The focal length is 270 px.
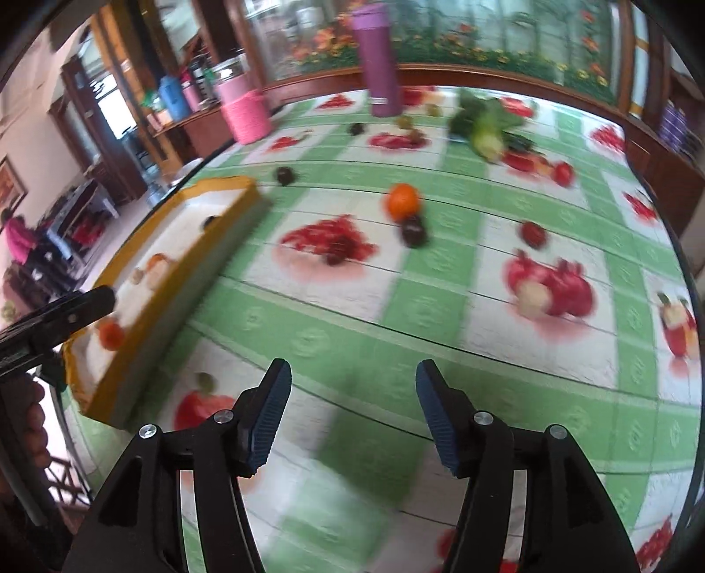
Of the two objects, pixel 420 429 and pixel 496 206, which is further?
pixel 496 206

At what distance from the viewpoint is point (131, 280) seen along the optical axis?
281mm

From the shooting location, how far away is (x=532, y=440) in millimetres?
62

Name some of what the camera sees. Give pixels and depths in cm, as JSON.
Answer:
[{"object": "dark fruit", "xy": [413, 232], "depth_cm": 20.2}, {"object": "purple flask", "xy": [380, 62], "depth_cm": 31.5}, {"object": "pink jar", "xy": [245, 110], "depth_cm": 39.0}, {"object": "tray", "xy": [176, 291], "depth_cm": 19.9}, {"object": "green vegetable", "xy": [487, 128], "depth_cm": 25.5}, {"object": "orange", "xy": [402, 201], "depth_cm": 20.9}]

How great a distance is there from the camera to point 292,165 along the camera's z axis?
340 mm

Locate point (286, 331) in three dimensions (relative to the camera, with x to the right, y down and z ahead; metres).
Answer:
(-0.047, 0.027, 0.194)

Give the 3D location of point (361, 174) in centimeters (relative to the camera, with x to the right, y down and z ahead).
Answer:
(1.3, -13.9, 29.3)

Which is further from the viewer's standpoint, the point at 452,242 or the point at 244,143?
the point at 244,143

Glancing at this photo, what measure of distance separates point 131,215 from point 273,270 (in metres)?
3.496

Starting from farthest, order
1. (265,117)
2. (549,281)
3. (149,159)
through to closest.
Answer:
(149,159), (265,117), (549,281)

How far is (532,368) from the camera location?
142mm

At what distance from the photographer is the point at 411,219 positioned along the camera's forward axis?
0.667ft

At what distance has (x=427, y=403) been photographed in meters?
0.095

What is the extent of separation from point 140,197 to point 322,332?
405.1 centimetres

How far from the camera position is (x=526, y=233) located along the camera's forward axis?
0.189 meters

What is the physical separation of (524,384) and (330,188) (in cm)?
26.4

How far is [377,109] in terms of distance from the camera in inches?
15.52

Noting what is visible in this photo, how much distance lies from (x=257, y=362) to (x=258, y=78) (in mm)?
1532
